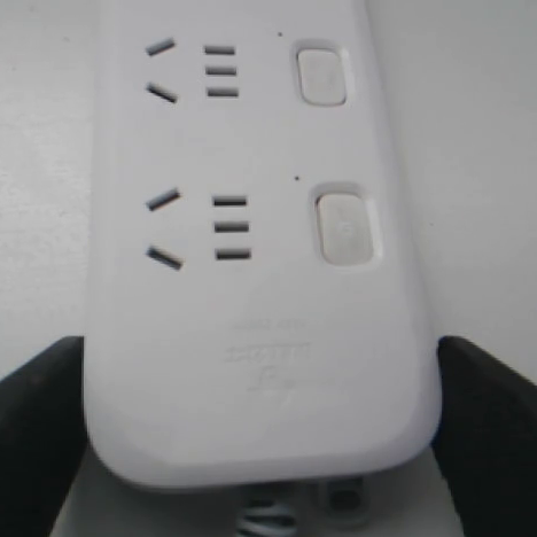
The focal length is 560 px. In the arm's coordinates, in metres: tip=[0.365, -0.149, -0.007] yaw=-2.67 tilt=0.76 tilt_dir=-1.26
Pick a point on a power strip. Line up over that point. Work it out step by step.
Power strip: at (240, 345)
Going straight down, the gripper lands at: (267, 400)
Error right in the image ≈ -0.008 m
Error up in the image ≈ 0.009 m
Image right, in the arm's axes = (cos(yaw), sin(yaw)) = (cos(-2.67), sin(-2.67)) = (-0.891, -0.454)
Image up, in the arm's axes = (-sin(yaw), cos(yaw)) = (0.454, -0.891)
Move = error right × image right + error up × image up = -0.008 × (-0.891, -0.454) + 0.009 × (0.454, -0.891) = (0.011, -0.004) m
Target = tip + move = (0.365, -0.149) + (0.011, -0.004) = (0.376, -0.153) m
Distance to move = √(0.011² + (-0.004)²) = 0.012 m
Lined up before the move (within 0.02 m)? 0.012 < 0.02, so yes
